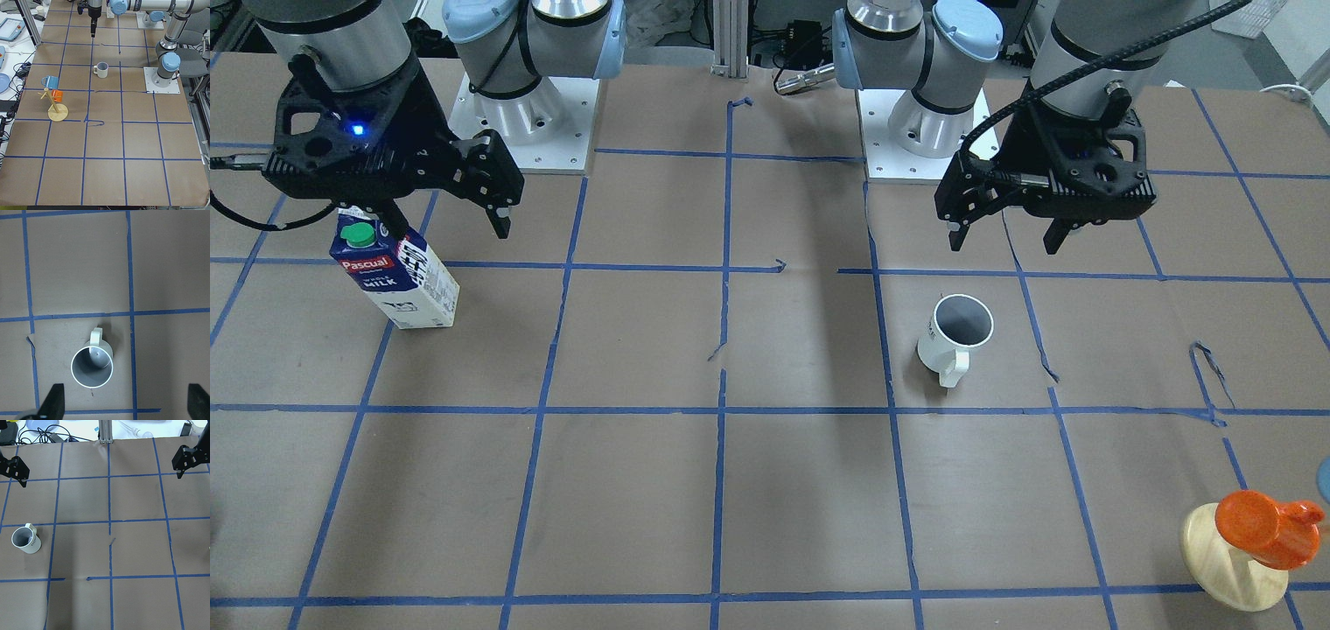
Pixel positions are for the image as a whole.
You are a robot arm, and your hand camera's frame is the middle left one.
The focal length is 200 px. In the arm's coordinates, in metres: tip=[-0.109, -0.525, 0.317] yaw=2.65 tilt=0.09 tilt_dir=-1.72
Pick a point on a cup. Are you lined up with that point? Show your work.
Cup: pixel (92, 365)
Where the gripper would land: (119, 335)
Gap right in the image ≈ -0.065 m
Gap up in the image ≈ -0.069 m
Image right, in the arm's axes = (cos(yaw), sin(yaw)) = (cos(2.65), sin(2.65)) = (-0.882, 0.472)
Image up, in the arm's axes = (-sin(yaw), cos(yaw)) = (-0.472, -0.882)
Move = gap right × image right + gap up × image up = -0.065 × (-0.882, 0.472) + (-0.069) × (-0.472, -0.882) = (0.090, 0.030) m
Target = tip + move = (-0.109, -0.525) + (0.090, 0.030) = (-0.019, -0.495) m
Distance to move = √(0.090² + 0.030²) = 0.095 m
Lined up (within 0.02 m)? 0.095 ≥ 0.02, so no
